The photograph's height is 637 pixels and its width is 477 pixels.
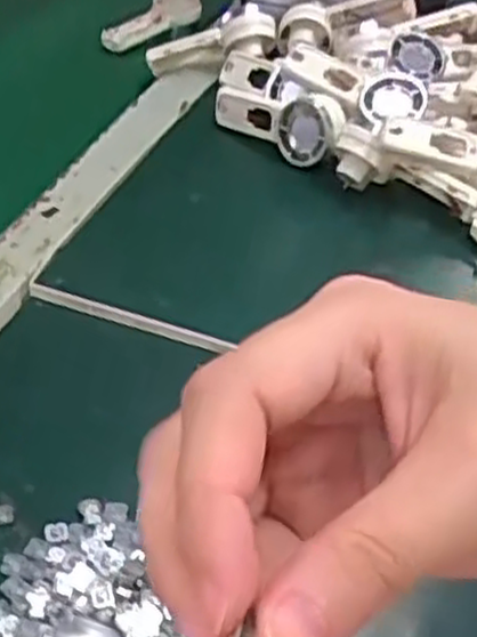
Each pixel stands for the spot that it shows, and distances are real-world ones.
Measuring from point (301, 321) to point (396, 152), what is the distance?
359mm

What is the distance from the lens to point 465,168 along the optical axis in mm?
513

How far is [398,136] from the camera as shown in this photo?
0.509 meters

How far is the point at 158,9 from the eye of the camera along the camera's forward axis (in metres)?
0.750

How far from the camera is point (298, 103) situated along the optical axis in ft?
1.805

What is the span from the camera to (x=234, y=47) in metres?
0.645

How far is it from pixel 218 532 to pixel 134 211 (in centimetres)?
39.7

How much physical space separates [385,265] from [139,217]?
0.146 m

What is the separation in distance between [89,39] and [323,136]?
0.272 meters

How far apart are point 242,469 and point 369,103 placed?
1.432ft

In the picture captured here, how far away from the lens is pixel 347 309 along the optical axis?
0.177m

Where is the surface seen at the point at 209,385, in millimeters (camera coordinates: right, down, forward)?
(-5, 12, 158)

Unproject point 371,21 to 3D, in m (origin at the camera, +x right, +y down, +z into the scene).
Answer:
(0.085, -0.192, 0.622)

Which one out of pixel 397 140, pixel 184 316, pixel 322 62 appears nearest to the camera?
pixel 184 316

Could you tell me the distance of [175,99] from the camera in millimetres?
625

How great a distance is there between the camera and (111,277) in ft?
1.582

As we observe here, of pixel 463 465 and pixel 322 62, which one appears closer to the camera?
pixel 463 465

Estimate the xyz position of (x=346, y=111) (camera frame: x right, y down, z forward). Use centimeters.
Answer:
(6.3, -12.2, 55.8)

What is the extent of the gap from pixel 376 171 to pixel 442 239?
0.182 feet

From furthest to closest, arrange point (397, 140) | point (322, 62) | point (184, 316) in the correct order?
point (322, 62) → point (397, 140) → point (184, 316)

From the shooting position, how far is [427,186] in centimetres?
53.1

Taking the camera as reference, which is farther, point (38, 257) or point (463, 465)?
point (38, 257)

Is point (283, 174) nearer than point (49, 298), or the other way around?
point (49, 298)
